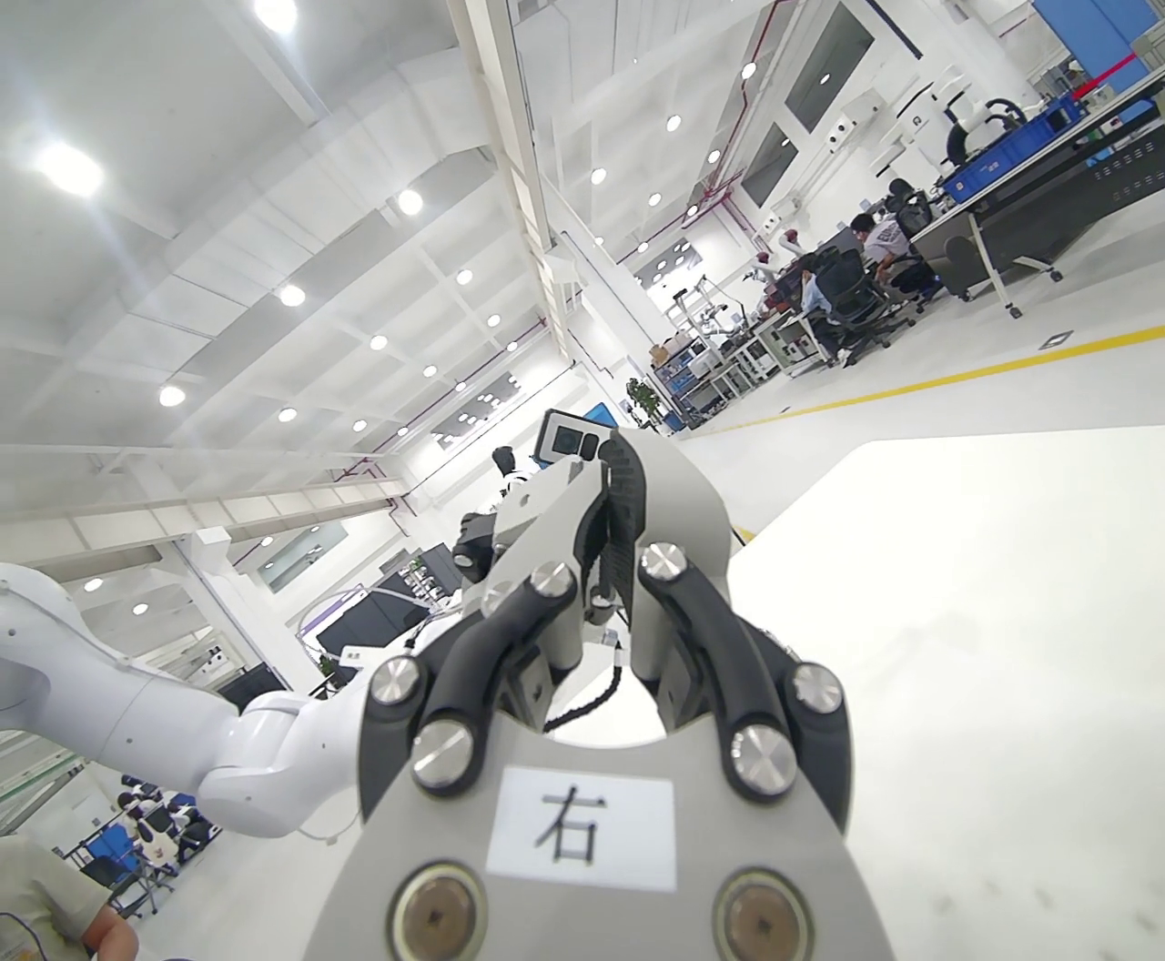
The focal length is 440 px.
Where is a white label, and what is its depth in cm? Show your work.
Position in the image: (560, 825)
Edge pixels: (494, 821), (675, 836)
Apparent size = √((675 − 494)² + (836 − 821)²) = 182 px
True size ≈ 2.4 cm
Depth = focal length × true size / apparent size = 440 × 2.4 / 182 = 5.8 cm
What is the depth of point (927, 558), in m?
0.352
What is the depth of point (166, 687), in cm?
40.8
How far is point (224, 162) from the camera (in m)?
2.727
